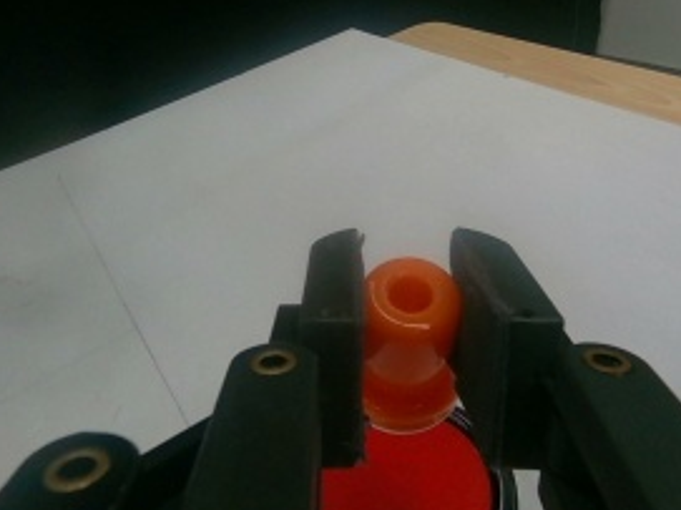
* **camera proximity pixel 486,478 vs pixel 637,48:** pixel 486,478
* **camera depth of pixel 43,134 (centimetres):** 48.8
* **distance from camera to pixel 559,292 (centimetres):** 22.3
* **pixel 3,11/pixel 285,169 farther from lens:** pixel 3,11
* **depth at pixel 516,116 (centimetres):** 34.3
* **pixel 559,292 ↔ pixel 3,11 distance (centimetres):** 47.6
